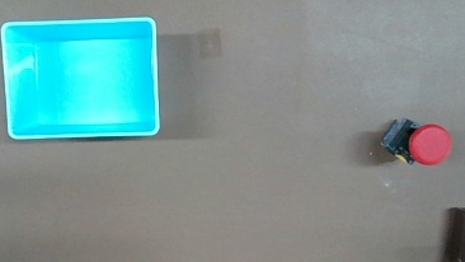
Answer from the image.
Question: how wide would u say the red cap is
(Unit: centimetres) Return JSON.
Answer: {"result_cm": 3.9}

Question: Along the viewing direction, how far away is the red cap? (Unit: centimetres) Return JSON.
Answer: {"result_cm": 45.3}

